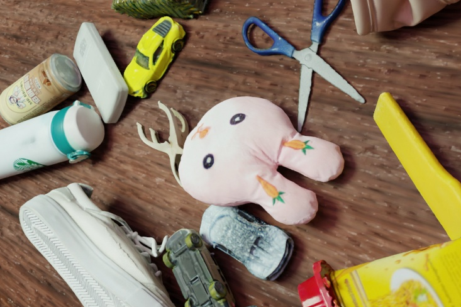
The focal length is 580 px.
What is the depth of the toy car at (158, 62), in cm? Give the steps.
Edge pixels: (177, 22), (130, 95)
True size ≈ 10.5 cm
Size in the image = √((177 - 130)² + (95 - 22)²) = 87 px
Depth = focal length · true size / size in the image = 580 · 10.5 / 87 = 70.0 cm
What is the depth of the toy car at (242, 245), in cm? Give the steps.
Edge pixels: (201, 219), (288, 262)
True size ≈ 9.0 cm
Size in the image = √((288 - 201)² + (262 - 219)²) = 97 px
Depth = focal length · true size / size in the image = 580 · 9.0 / 97 = 53.8 cm
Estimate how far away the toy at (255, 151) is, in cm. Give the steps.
Edge pixels: (189, 132), (317, 210)
True size ≈ 14.1 cm
Size in the image = √((317 - 189)² + (210 - 132)²) = 150 px
Depth = focal length · true size / size in the image = 580 · 14.1 / 150 = 54.5 cm
